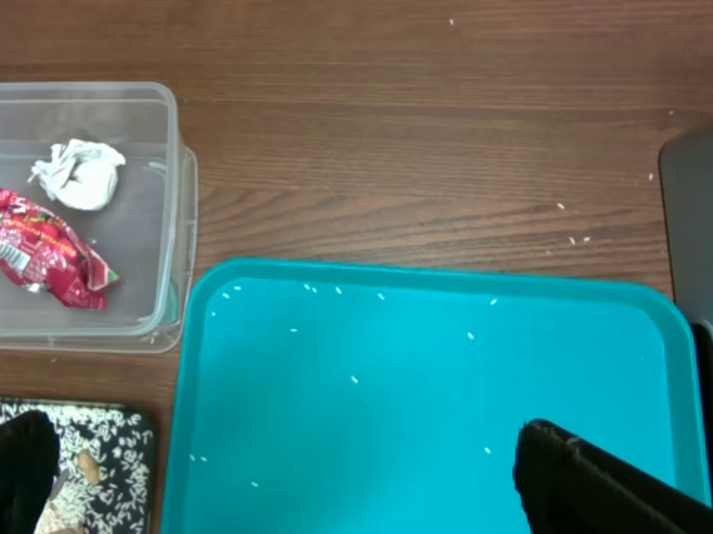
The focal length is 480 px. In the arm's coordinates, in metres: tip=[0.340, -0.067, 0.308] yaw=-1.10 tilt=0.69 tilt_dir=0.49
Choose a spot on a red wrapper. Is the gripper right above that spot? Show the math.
Red wrapper: at (37, 251)
Where the gripper would land: (291, 396)
Gap right in the image ≈ -0.216 m
Gap up in the image ≈ 0.118 m
Image right, in the arm's axes = (cos(yaw), sin(yaw)) = (cos(-1.10), sin(-1.10)) = (0.454, -0.891)
Image up, in the arm's axes = (-sin(yaw), cos(yaw)) = (0.891, 0.454)
Move = gap right × image right + gap up × image up = -0.216 × (0.454, -0.891) + 0.118 × (0.891, 0.454) = (0.007, 0.246) m
Target = tip + move = (0.340, -0.067) + (0.007, 0.246) = (0.347, 0.179) m
Distance to move = √(0.007² + 0.246²) = 0.246 m
Lined up (within 0.02 m)? 0.246 ≥ 0.02, so no
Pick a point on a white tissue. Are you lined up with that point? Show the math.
White tissue: at (76, 177)
Where the gripper would land: (291, 396)
Gap right in the image ≈ -0.185 m
Gap up in the image ≈ 0.181 m
Image right, in the arm's axes = (cos(yaw), sin(yaw)) = (cos(-1.10), sin(-1.10)) = (0.454, -0.891)
Image up, in the arm's axes = (-sin(yaw), cos(yaw)) = (0.891, 0.454)
Move = gap right × image right + gap up × image up = -0.185 × (0.454, -0.891) + 0.181 × (0.891, 0.454) = (0.077, 0.247) m
Target = tip + move = (0.340, -0.067) + (0.077, 0.247) = (0.417, 0.180) m
Distance to move = √(0.077² + 0.247²) = 0.259 m
Lined up (within 0.02 m)? 0.259 ≥ 0.02, so no
